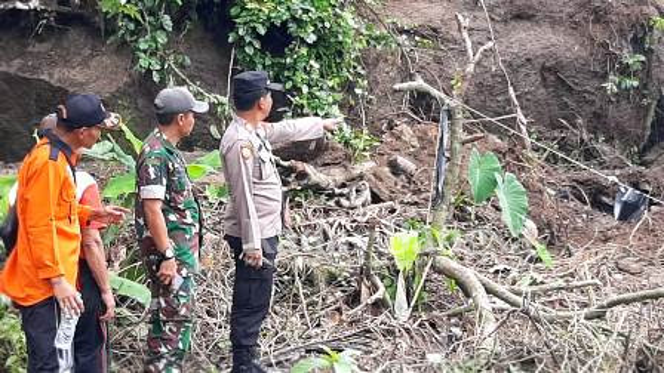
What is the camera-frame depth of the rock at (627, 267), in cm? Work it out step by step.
Edges: (615, 262), (643, 270)
Physical size across the line of sight ≈ 22.8 cm
Size in pixels = sqrt((643 - 615)^2 + (270 - 262)^2) = 29 px
Focal length ≈ 950 px
Depth = focal length * physical size / size in pixels = 950 * 22.8 / 29 = 746.9 cm
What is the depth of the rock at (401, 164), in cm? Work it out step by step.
Edges: (387, 165), (416, 165)
Physical size across the line of sight ≈ 26.3 cm
Size in pixels = 416 - 387 = 29 px
Depth = focal length * physical size / size in pixels = 950 * 26.3 / 29 = 861.6 cm
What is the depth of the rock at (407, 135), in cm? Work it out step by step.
Edges: (394, 126), (419, 145)
Physical size across the line of sight ≈ 30.4 cm
Size in pixels = sqrt((419 - 394)^2 + (145 - 126)^2) = 31 px
Depth = focal length * physical size / size in pixels = 950 * 30.4 / 31 = 931.6 cm
